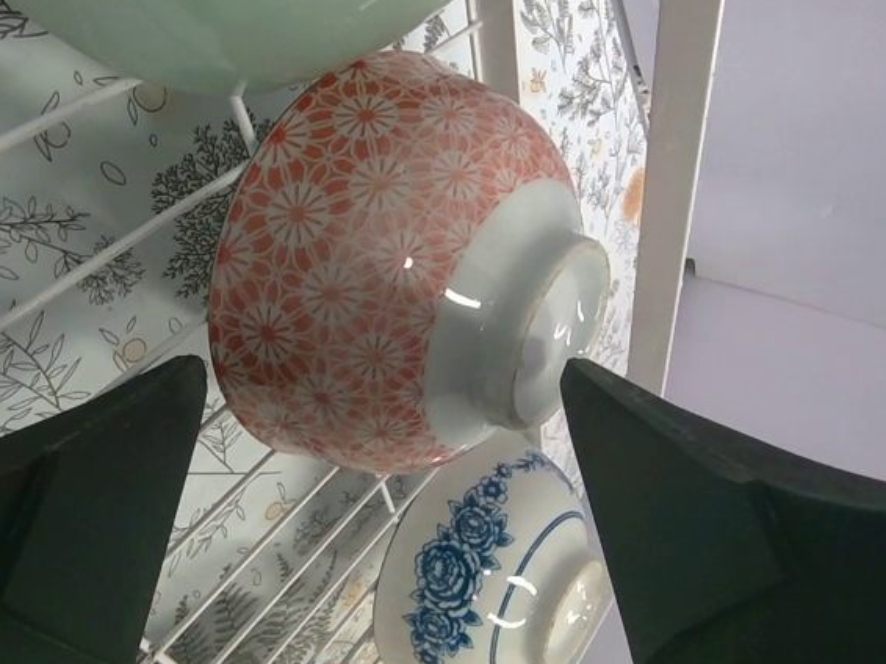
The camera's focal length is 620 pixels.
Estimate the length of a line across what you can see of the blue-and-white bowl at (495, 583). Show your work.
Actual size ≈ 8.4 cm
Edges: (388, 550), (590, 550)
Apparent size = 590 − 388 = 202 px
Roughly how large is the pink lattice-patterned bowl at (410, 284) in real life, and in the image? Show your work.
Actual size ≈ 9.3 cm
Edges: (319, 456), (499, 96)
Apparent size = √((499 − 319)² + (456 − 96)²) = 402 px
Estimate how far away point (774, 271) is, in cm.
60.8
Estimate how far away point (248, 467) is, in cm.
23.3
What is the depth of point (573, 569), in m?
0.243
